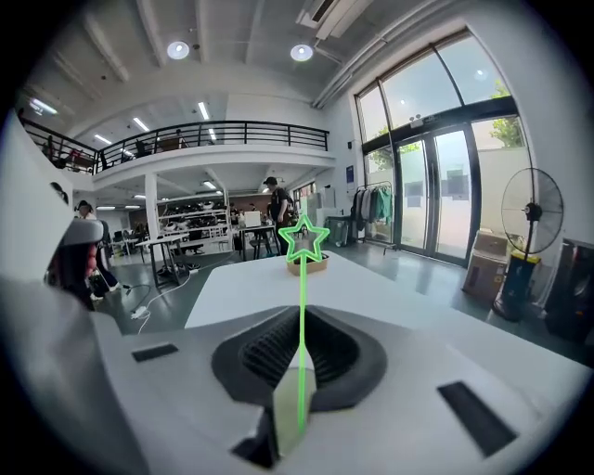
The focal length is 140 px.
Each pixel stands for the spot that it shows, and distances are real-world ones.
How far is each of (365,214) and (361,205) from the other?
0.887 feet

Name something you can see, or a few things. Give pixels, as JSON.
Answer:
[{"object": "star stick", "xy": [302, 277]}]

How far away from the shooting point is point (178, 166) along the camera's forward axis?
9.200 feet

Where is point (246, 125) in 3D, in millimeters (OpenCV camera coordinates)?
(-1642, -3288, 3375)

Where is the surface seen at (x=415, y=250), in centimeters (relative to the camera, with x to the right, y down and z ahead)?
(255.2, 31.7, 263.0)

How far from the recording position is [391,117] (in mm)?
2464

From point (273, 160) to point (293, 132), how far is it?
4.400 feet

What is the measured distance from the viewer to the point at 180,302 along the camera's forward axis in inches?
57.19

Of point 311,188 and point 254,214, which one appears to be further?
point 311,188

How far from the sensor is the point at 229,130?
3.293m

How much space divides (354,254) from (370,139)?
3.231 metres

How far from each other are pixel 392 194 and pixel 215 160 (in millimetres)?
4552

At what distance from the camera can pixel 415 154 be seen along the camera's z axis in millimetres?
2242

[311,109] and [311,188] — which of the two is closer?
[311,109]

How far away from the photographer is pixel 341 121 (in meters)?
3.659

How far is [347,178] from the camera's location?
12.964 feet

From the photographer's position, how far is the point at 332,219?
419.1cm

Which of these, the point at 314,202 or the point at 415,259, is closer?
the point at 415,259
